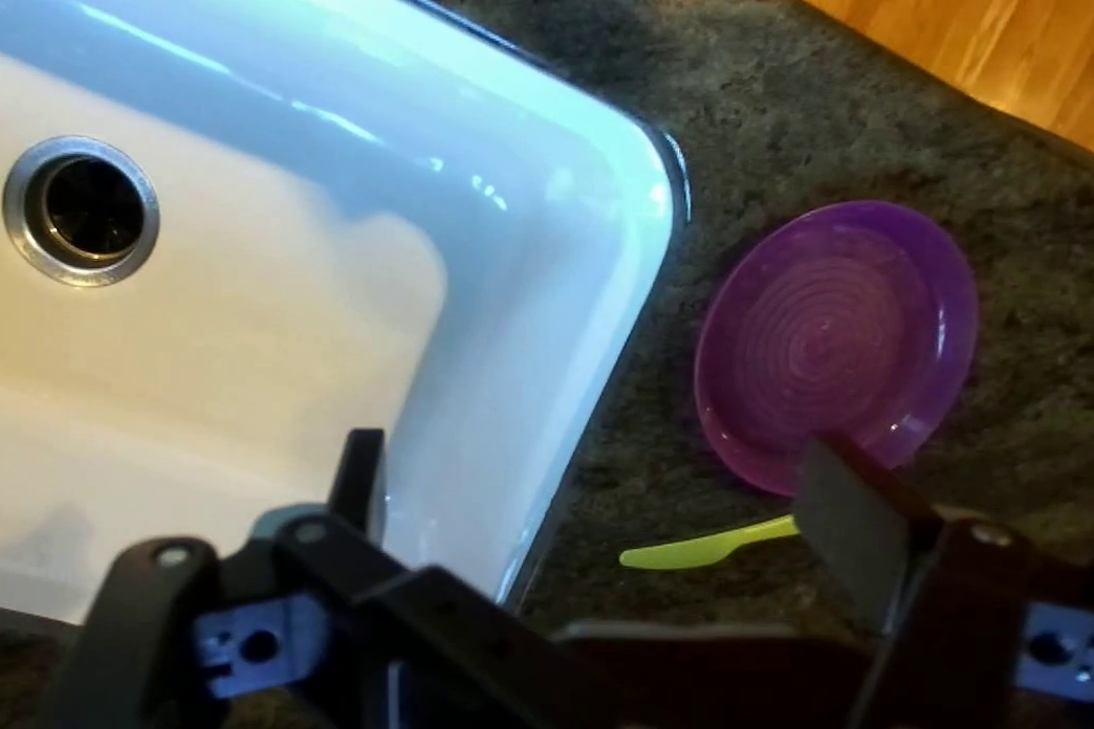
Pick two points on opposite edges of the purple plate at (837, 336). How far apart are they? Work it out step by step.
Physical size ~ 18.4 cm
Opposite edges: (695, 383), (976, 303)
Size in the image = sqrt((976 - 695)**2 + (383 - 303)**2) = 292 px
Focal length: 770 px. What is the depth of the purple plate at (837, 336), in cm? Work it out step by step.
Distance from the camera = focal length * physical size / size in the image = 770 * 18.4 / 292 = 48.5 cm
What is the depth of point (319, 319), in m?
0.649
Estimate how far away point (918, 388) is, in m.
0.495
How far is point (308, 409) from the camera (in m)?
0.669
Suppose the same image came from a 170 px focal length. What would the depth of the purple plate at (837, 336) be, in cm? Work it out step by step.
Distance from the camera = focal length * physical size / size in the image = 170 * 18.4 / 292 = 10.7 cm
